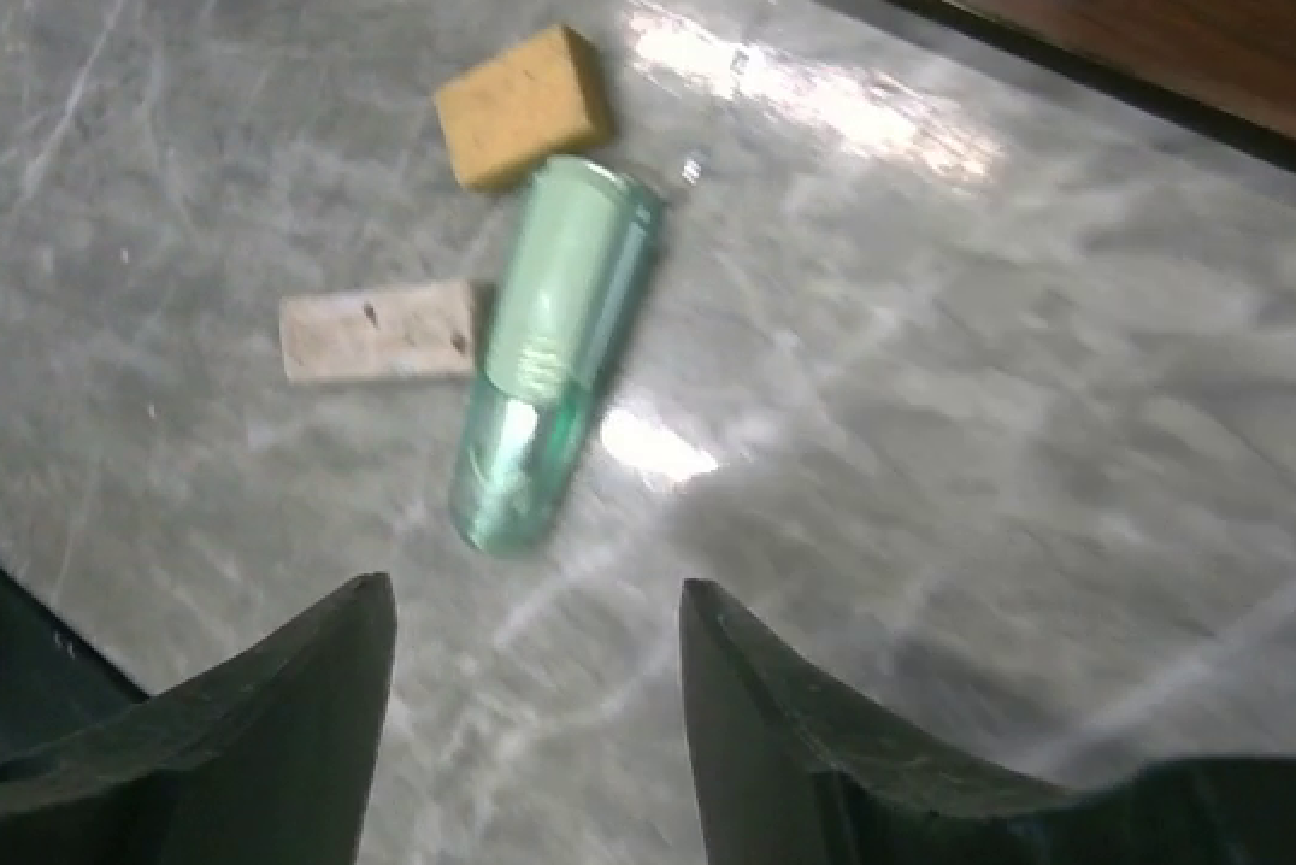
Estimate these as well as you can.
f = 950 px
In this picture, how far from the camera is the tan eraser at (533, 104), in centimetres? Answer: 18.9 centimeters.
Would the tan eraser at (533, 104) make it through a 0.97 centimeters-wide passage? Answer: No.
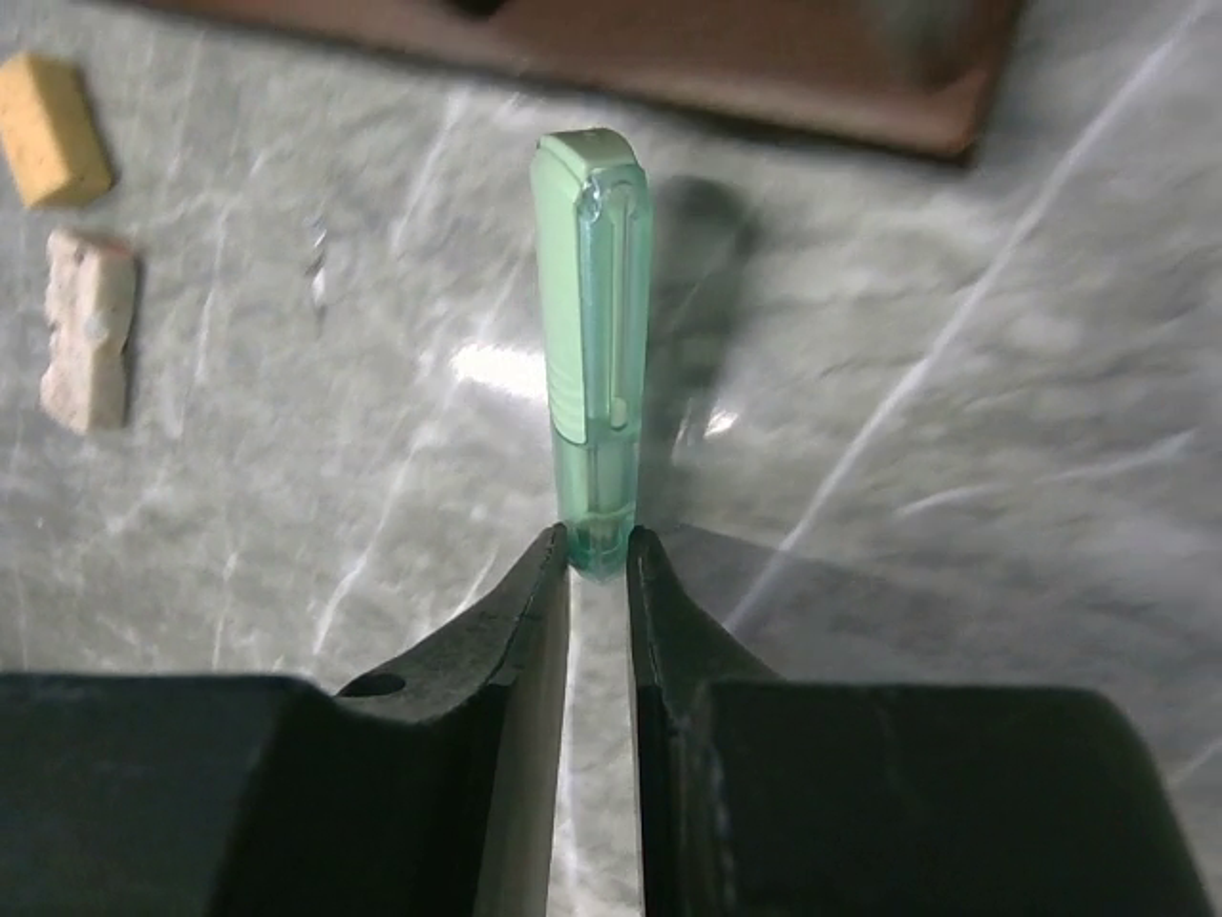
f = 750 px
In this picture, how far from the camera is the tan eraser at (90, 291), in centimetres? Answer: 19.7 centimeters.
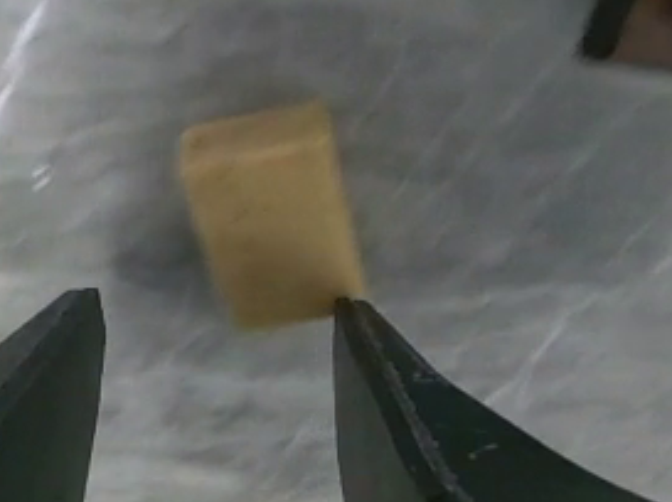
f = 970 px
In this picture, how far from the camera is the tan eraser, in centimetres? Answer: 13.6 centimeters.
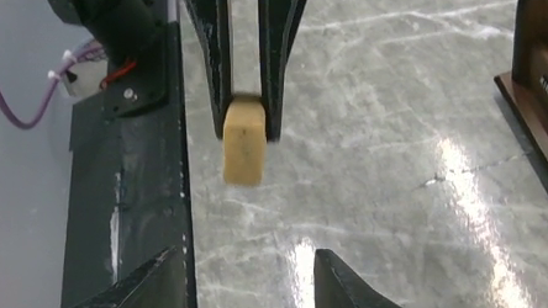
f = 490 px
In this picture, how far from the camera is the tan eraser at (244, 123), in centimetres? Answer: 15.1 centimeters.
